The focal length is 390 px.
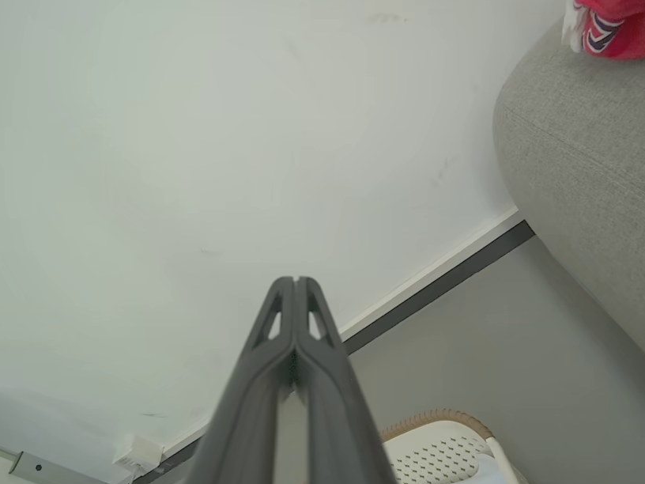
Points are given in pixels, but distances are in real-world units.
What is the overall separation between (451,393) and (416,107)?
431mm

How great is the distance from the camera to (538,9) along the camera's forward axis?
49.7cm

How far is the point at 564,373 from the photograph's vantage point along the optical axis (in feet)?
1.661

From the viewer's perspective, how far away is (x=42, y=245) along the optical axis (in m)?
0.618

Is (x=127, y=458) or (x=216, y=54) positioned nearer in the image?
(x=216, y=54)

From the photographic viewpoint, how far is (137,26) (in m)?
0.469

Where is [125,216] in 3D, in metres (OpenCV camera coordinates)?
(-0.319, -0.042, 0.601)

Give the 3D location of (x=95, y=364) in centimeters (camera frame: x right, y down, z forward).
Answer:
(-49.0, 26.4, 77.7)

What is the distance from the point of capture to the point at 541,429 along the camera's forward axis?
484 millimetres

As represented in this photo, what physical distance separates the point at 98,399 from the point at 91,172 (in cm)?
57.4

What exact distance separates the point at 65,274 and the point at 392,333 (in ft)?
2.032

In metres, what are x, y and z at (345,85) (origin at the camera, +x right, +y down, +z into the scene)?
(0.028, -0.209, 0.527)

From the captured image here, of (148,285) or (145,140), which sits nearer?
(145,140)

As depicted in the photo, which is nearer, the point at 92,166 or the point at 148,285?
the point at 92,166

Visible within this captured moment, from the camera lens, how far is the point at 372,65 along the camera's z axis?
0.517 m

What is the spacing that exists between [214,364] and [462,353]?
19.59 inches

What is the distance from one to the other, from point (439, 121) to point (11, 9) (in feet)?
1.858

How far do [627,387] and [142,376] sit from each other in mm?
842

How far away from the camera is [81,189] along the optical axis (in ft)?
1.875

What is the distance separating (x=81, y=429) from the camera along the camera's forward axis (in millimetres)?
895

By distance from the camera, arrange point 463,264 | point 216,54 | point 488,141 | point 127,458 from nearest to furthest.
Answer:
point 216,54 → point 488,141 → point 463,264 → point 127,458

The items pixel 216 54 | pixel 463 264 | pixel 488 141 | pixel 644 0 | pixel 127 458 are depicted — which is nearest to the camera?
pixel 644 0

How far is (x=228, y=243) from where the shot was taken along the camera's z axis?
64.3cm
